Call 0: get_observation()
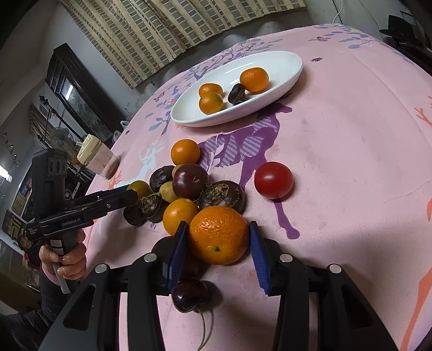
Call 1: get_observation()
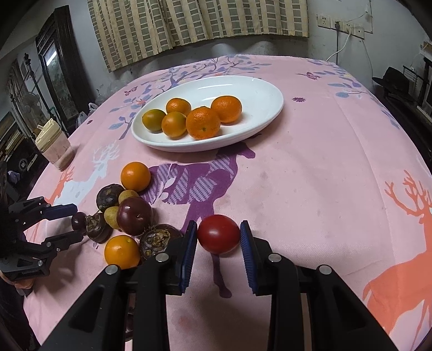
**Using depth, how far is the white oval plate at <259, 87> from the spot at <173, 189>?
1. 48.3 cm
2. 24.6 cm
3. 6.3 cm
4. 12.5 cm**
2

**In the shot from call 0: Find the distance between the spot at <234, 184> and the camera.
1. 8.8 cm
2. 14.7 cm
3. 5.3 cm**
2

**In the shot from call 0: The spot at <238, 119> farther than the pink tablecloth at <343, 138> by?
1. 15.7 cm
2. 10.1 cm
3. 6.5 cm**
2

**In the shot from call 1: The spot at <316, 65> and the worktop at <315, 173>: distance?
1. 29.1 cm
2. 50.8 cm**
2

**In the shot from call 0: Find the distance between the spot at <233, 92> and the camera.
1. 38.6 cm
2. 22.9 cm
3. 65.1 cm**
2

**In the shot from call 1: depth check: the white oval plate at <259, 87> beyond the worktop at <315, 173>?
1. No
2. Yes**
2

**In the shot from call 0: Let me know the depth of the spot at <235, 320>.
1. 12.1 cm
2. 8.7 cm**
2

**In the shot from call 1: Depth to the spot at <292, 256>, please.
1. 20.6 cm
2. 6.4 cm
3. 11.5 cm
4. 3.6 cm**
3

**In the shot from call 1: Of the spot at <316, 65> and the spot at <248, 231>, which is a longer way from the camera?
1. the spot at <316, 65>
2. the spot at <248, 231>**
1

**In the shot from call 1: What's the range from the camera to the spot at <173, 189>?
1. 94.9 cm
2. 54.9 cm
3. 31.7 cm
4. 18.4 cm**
4

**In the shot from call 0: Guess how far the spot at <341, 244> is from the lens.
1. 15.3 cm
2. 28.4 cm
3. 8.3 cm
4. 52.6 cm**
3

